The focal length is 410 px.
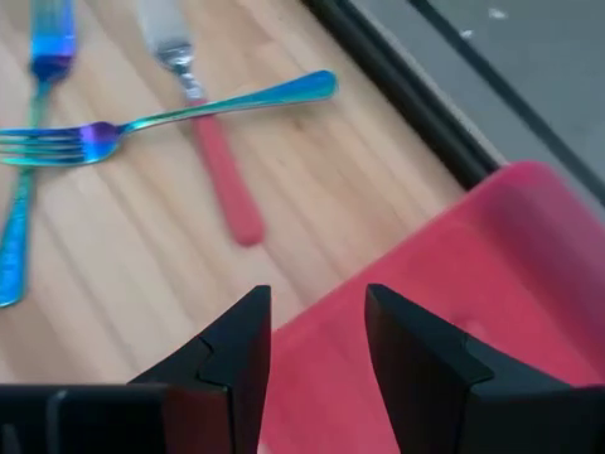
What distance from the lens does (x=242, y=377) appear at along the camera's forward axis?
0.066 metres

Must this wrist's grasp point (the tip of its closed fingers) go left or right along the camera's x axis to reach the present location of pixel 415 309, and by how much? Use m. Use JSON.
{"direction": "right", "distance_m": 0.018}

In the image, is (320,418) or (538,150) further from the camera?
(538,150)

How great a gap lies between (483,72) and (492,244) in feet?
4.533

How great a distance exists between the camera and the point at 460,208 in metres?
0.247

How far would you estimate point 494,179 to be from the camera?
0.206m

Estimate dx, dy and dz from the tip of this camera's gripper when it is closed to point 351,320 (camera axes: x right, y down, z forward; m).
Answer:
(0.021, 0.035, 0.125)

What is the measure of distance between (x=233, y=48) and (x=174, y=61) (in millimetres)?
42

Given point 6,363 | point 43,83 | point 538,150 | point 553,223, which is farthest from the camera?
point 538,150

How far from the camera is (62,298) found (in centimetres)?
21.3

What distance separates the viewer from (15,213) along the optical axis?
0.724 ft

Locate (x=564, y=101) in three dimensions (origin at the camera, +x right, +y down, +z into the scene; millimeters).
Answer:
(903, -434, 1442)

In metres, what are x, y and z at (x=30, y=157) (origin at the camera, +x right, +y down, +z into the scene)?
(-0.159, -0.041, 0.231)

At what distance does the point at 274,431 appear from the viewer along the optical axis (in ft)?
0.687

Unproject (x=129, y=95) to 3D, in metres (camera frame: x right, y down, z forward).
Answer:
(-0.112, -0.085, 0.259)

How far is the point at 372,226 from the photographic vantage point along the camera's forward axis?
255 millimetres

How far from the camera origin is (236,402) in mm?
61

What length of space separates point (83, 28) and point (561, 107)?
1581 millimetres

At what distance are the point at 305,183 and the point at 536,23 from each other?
1.715 metres

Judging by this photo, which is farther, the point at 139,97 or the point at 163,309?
the point at 139,97

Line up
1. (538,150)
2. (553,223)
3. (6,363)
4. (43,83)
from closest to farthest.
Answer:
(6,363), (553,223), (43,83), (538,150)

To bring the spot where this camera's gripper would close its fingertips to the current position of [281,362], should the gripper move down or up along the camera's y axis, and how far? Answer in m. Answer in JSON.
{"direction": "down", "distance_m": 0.055}

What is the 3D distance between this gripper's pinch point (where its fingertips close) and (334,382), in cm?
13.1

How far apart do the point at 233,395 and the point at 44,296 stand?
199 millimetres

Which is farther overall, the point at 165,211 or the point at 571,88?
the point at 571,88

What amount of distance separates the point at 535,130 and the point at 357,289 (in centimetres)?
140.4

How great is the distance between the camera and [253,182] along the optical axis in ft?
0.829
